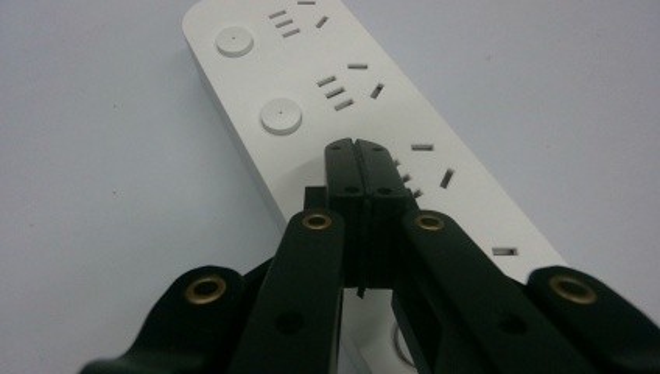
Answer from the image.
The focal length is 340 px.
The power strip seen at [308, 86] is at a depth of 127 mm.
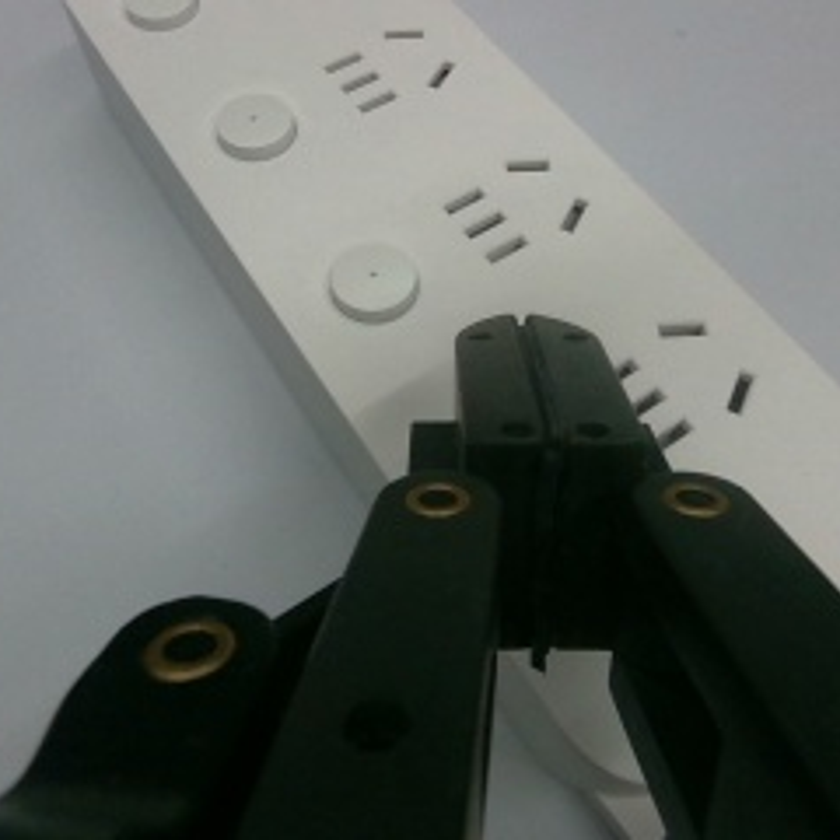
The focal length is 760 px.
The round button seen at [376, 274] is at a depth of 124 mm.
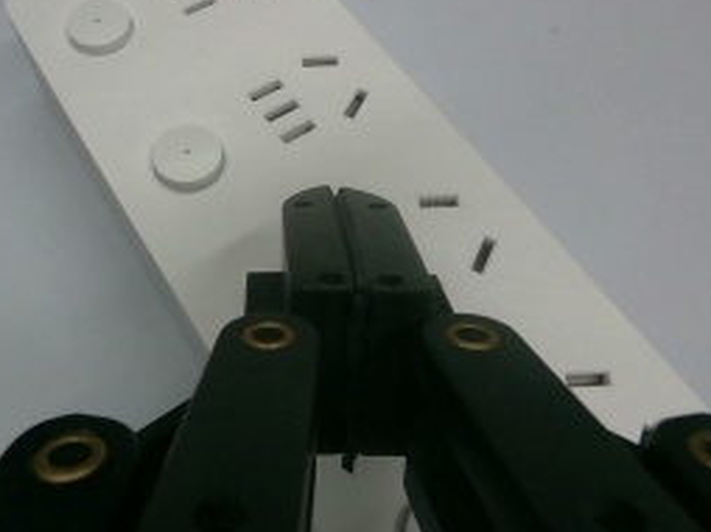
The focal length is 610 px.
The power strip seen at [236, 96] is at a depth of 129 mm.
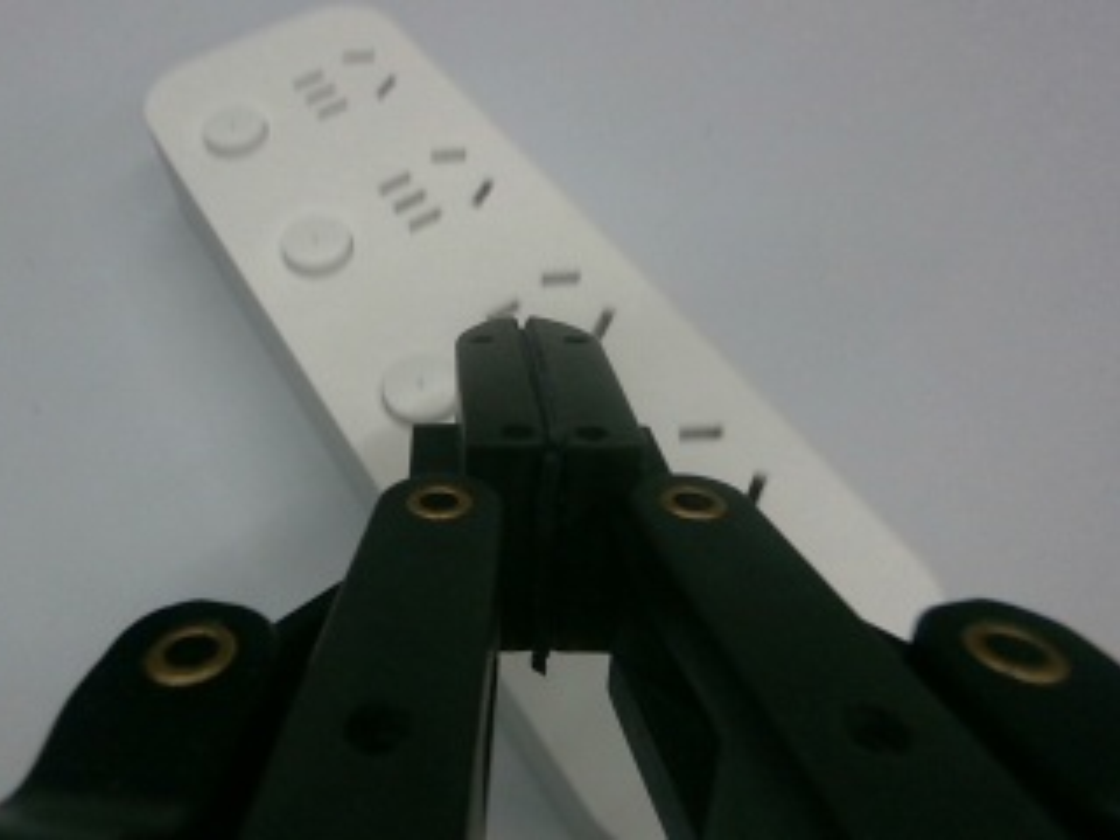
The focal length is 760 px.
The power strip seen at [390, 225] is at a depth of 160 mm.
